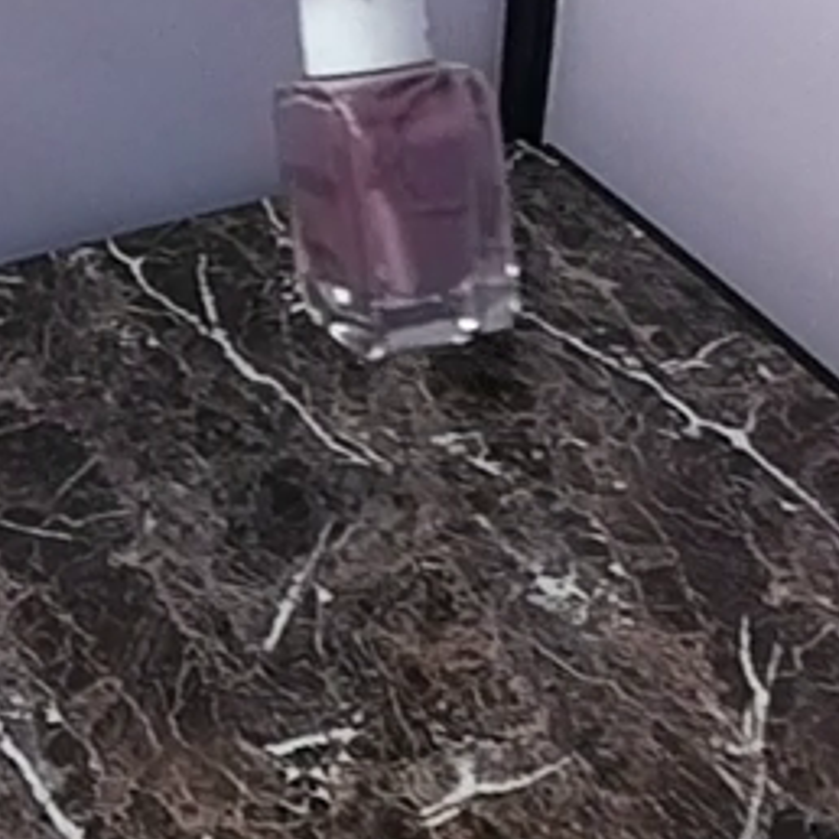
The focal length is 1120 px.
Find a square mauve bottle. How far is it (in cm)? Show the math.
Pixel: (388, 131)
Endpoints: (276, 113), (485, 82)
Span in the image = √((485 - 276)² + (113 - 82)²) = 211 px
Physical span ≈ 2.7 cm
Distance from the camera = focal length · physical span / span in the image = 1120 · 2.7 / 211 = 14.3 cm
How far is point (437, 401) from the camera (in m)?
0.637
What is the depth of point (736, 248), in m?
0.748
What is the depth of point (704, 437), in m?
0.613
